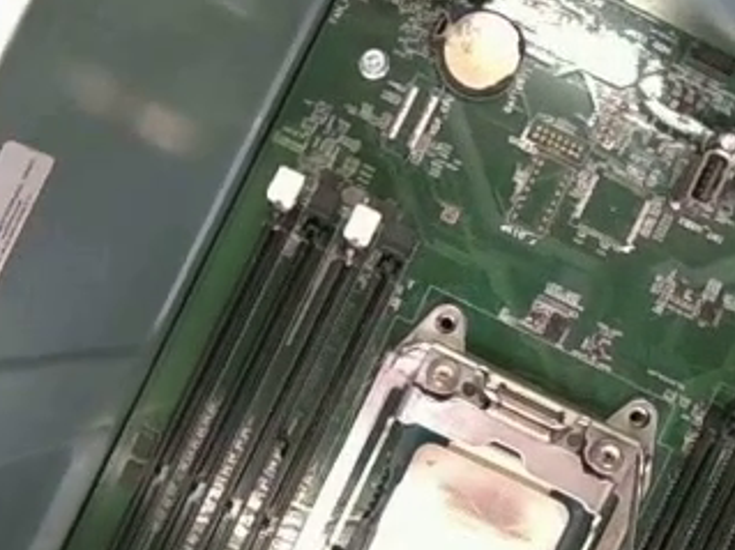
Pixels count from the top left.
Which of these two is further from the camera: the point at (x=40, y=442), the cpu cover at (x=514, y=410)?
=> cpu cover at (x=514, y=410)
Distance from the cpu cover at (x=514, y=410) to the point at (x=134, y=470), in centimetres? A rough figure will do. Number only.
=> 10
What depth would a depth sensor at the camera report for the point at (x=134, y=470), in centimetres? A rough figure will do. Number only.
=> 24
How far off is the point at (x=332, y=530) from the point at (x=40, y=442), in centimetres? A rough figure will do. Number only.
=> 8
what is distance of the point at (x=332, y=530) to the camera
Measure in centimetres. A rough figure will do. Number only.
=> 23
